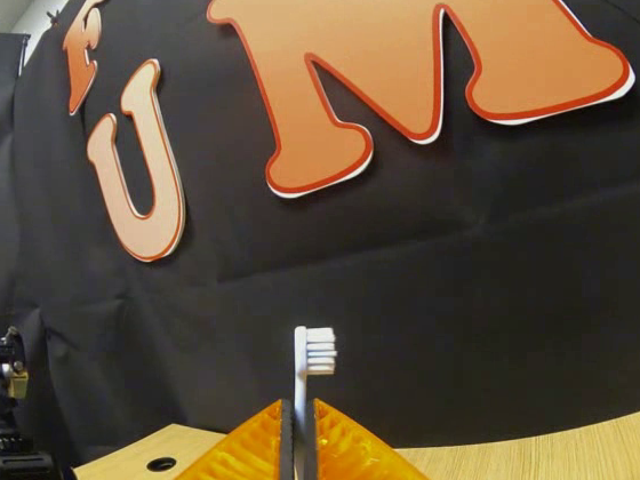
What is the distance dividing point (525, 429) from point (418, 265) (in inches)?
9.51

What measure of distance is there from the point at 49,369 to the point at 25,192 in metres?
0.505

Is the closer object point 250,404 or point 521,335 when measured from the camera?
point 521,335

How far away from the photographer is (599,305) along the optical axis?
0.236m

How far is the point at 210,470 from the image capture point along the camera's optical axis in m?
0.082

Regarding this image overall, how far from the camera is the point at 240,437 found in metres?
0.105

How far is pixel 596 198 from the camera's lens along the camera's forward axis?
0.222 metres

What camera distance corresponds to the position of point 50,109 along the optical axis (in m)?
0.643

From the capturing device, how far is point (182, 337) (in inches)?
20.38

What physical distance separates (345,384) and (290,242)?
0.191 metres

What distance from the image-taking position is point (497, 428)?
0.995 feet

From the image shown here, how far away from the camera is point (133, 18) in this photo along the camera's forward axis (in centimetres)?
46.2

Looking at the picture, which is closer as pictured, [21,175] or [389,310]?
[389,310]

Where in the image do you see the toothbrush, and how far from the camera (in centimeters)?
(306,359), 13.9 centimeters

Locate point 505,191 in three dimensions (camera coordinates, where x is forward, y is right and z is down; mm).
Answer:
(259, 148, -43)

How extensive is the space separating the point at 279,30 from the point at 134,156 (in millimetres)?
318

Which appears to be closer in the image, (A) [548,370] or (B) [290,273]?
(A) [548,370]

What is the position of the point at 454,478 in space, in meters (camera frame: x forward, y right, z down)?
(0.277, 0.145, 0.276)
